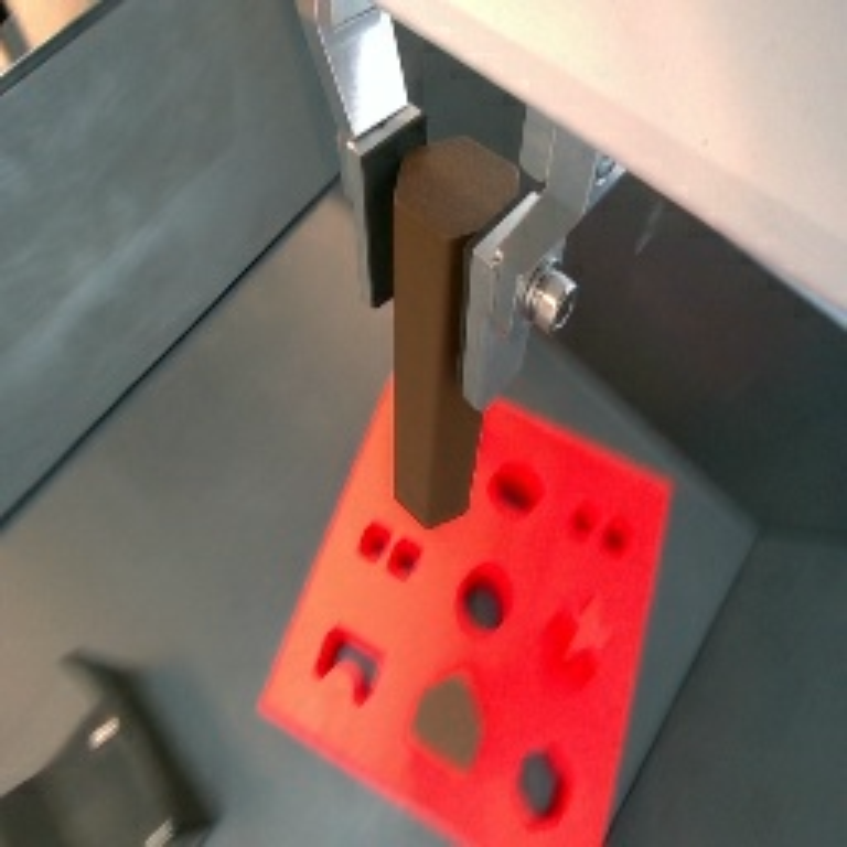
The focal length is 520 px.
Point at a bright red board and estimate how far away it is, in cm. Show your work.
Pixel: (567, 531)
Edges: (318, 556), (634, 683)
Apparent size = √((634 - 318)² + (683 - 556)²) = 341 px
Physical size ≈ 23.3 cm
Depth = focal length × physical size / apparent size = 520 × 23.3 / 341 = 35.5 cm
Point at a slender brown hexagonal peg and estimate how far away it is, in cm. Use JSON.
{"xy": [445, 193], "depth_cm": 12.7}
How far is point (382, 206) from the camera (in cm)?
13.9
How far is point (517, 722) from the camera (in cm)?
34.4
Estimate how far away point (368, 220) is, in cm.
13.9
